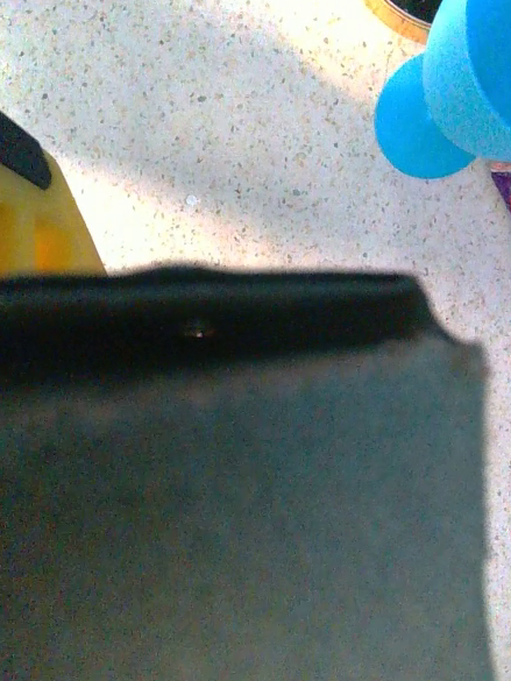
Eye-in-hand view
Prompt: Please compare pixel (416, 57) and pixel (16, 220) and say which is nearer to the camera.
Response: pixel (16, 220)

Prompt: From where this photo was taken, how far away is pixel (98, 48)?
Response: around 28.8 cm

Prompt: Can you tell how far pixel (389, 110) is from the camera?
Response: around 28.1 cm

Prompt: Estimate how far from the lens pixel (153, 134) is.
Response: around 29.9 cm

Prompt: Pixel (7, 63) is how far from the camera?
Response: around 29.5 cm

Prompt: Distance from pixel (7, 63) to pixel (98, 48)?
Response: around 6.2 cm

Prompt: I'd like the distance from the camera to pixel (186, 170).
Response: around 30.4 cm

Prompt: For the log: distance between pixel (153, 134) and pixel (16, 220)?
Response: around 27.1 cm

